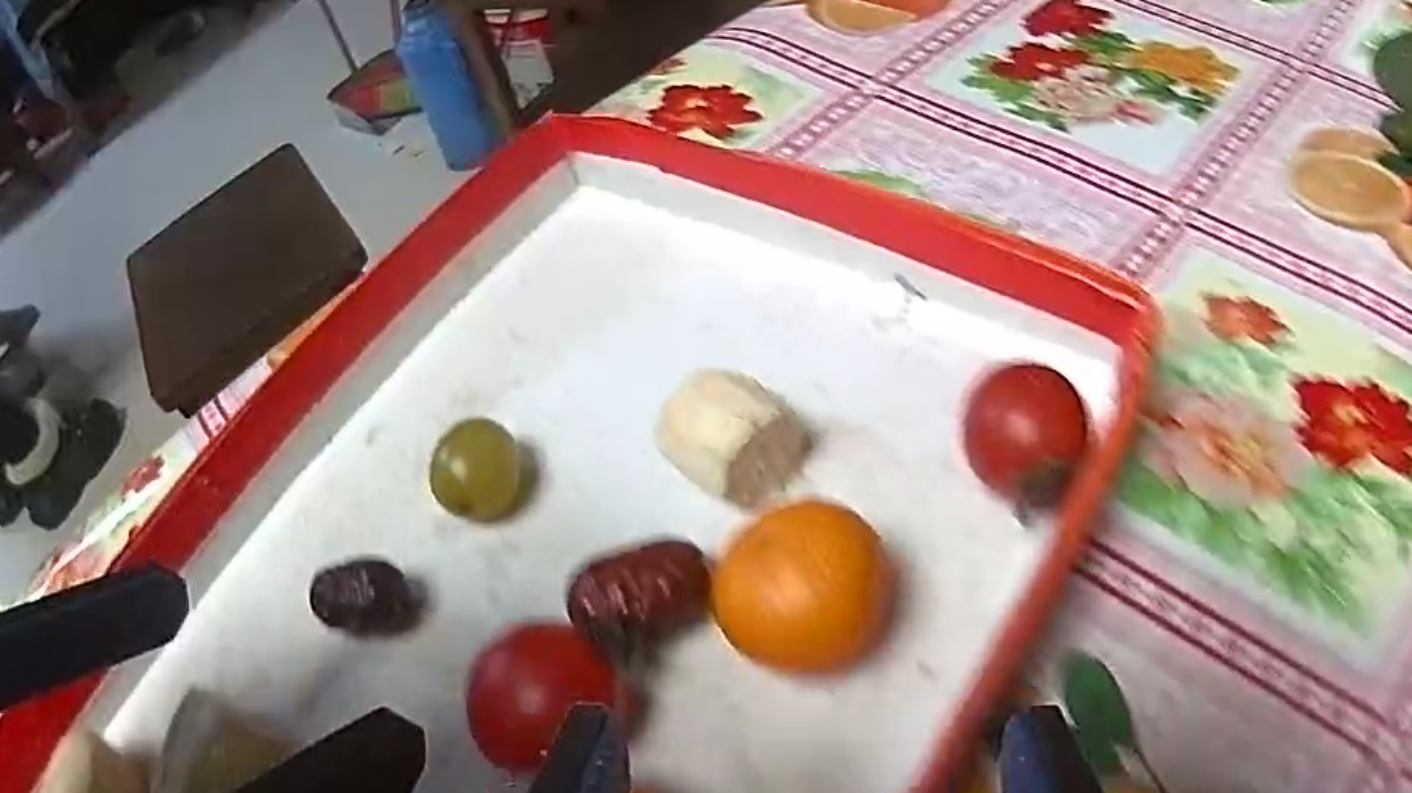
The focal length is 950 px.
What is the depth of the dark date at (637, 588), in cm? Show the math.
Actual size ~ 2.1 cm
Edge pixels: (619, 551), (663, 639)
Apparent size = sqrt((663 - 619)**2 + (639 - 551)**2) = 98 px
Depth = focal length * actual size / apparent size = 950 * 2.1 / 98 = 20.4 cm
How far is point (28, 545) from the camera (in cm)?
130.2
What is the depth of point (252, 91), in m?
2.312
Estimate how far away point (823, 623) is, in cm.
17.5
